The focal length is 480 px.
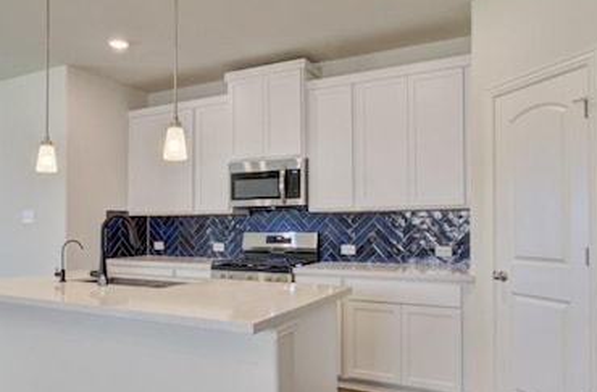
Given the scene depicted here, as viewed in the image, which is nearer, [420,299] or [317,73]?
[420,299]

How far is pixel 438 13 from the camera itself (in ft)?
11.5

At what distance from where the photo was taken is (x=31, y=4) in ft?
9.98

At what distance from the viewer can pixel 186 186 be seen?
4.58m

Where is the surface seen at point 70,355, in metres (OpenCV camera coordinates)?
(-1.11, 0.77, 2.17)

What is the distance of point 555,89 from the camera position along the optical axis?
2739 mm

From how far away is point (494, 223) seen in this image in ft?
10.0

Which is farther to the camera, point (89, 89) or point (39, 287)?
point (89, 89)

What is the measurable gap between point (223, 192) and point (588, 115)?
284 centimetres

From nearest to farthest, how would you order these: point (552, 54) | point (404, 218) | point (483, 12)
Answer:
point (552, 54)
point (483, 12)
point (404, 218)

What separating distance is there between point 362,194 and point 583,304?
5.60 feet

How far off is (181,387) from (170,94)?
12.7 feet

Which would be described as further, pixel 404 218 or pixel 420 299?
pixel 404 218

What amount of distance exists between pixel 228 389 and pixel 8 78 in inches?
166

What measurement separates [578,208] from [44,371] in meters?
2.81

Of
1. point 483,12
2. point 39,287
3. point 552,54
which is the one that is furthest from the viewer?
point 483,12

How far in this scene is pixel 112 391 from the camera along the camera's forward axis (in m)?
2.06

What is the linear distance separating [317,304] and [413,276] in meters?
1.47

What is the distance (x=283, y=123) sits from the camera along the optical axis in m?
4.08

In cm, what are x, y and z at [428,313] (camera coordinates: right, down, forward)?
(86, 80, 331)

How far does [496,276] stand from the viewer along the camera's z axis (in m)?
3.01

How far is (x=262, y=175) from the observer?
163 inches

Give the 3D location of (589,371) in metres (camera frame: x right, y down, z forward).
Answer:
(1.41, 0.87, 2.49)
